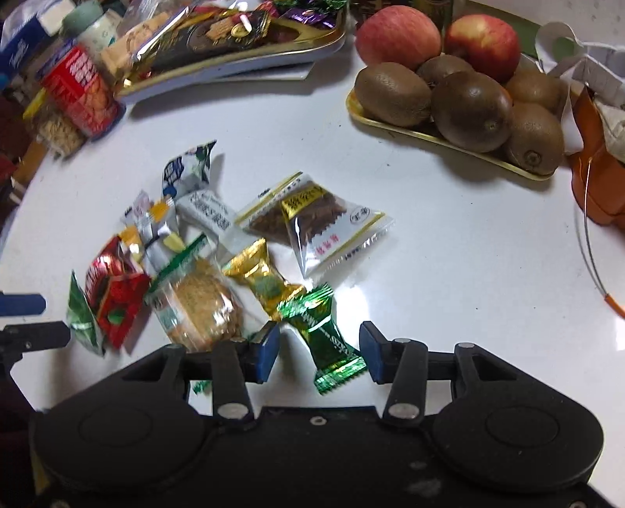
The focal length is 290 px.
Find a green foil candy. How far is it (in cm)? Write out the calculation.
Position in the image: (339, 362)
Opposite edges: (303, 295), (345, 381)
Apparent size = √((345 − 303)² + (381 − 295)²) = 96 px
Actual size ≈ 5.5 cm
Depth = focal length × actual size ÷ apparent size = 290 × 5.5 ÷ 96 = 16.6 cm
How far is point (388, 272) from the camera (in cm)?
18.1
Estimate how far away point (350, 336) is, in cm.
17.0
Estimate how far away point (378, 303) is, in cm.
17.5
